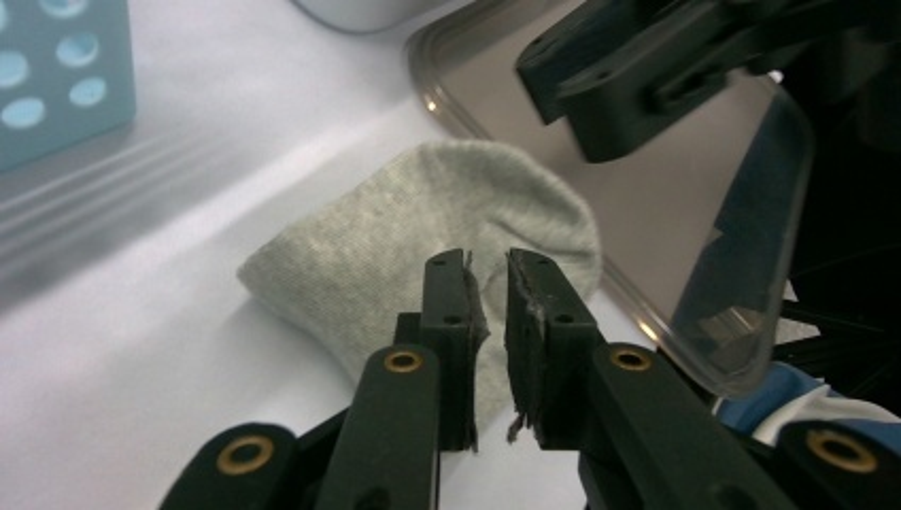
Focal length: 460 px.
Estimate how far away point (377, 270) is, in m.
0.134
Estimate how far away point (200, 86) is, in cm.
16.0
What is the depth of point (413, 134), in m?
0.196
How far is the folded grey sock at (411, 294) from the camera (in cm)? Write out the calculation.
True size ≈ 8.7 cm
Opposite edges: (345, 369), (531, 159)
Apparent size = √((531 - 345)² + (369 - 159)²) = 281 px
Distance from the camera = focal length × true size / apparent size = 460 × 8.7 / 281 = 14.2 cm
